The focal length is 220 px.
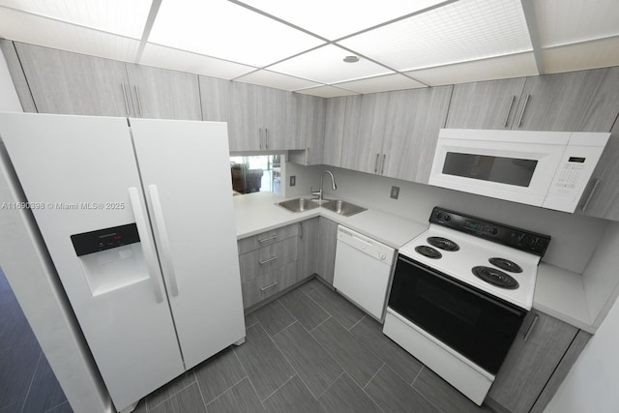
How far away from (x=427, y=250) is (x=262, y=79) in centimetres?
188

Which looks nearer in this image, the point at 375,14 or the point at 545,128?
the point at 375,14

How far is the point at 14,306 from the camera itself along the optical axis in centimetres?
208

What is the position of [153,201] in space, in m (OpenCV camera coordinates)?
(-0.81, -0.03, 1.12)

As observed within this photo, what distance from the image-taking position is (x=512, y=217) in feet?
5.41

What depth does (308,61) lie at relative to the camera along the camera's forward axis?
124 cm

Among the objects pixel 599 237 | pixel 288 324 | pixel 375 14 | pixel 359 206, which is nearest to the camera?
pixel 375 14

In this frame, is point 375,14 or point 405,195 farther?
point 405,195

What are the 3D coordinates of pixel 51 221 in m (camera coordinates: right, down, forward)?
(-1.13, 0.06, 0.94)

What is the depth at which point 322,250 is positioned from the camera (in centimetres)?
242

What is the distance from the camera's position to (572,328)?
3.66ft

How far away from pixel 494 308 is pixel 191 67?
2426 millimetres

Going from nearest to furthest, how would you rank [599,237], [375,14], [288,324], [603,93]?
[375,14] < [603,93] < [599,237] < [288,324]

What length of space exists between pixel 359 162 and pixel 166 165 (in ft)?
5.56

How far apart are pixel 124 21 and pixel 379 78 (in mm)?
1428

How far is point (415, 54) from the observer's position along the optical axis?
3.53 feet

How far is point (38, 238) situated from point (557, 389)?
2732 millimetres

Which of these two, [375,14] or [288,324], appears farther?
[288,324]

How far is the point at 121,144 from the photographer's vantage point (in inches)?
39.7

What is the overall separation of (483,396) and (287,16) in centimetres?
237

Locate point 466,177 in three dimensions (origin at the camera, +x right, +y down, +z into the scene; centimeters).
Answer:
(111, -20, 151)

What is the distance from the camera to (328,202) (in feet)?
9.07

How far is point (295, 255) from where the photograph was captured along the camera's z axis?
2.29 metres
